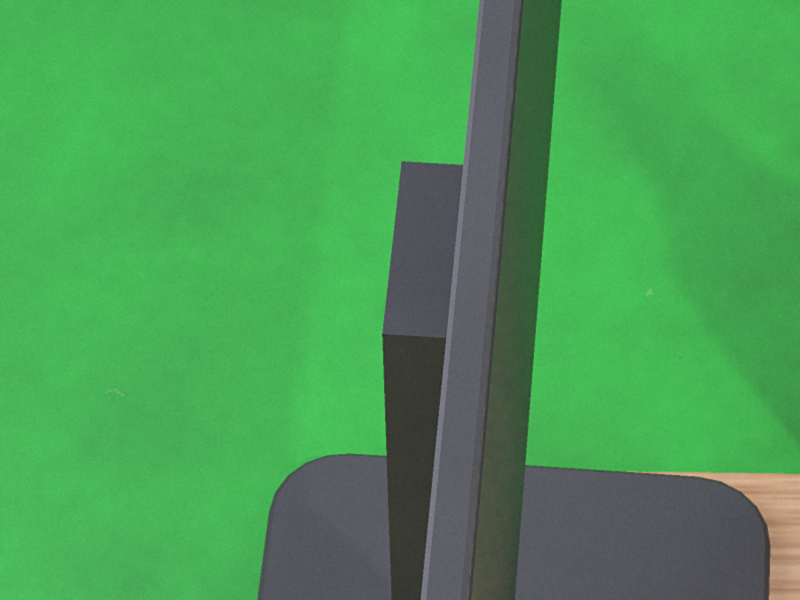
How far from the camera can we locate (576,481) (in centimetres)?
110.4

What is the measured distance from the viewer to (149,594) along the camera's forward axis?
1.094m

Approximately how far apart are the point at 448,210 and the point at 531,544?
27.9 cm

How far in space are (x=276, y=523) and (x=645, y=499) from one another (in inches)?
4.94

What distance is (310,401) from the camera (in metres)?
1.139

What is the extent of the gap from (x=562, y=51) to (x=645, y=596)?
0.246 m

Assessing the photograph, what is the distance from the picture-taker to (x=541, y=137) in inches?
34.74

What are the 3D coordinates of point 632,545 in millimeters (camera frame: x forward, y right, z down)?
(1089, 78, 83)

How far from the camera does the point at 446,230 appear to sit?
0.830m

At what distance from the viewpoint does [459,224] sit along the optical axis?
24.18 inches

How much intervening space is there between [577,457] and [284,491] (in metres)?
0.103

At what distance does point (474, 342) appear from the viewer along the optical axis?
0.598 m

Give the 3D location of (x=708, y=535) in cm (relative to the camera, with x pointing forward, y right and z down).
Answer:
(109.1, 10.4, 7.9)

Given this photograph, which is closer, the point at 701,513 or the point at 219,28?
the point at 701,513

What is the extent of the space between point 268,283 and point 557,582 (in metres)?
0.166

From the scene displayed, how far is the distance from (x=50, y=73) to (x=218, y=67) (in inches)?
2.51

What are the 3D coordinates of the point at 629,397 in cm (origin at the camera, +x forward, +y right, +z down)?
(113.8, 8.1, 3.4)

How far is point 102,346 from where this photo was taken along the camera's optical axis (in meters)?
1.154

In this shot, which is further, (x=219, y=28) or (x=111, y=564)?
(x=219, y=28)

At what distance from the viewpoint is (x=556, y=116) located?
3.974ft

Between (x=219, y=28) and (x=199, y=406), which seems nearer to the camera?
(x=199, y=406)
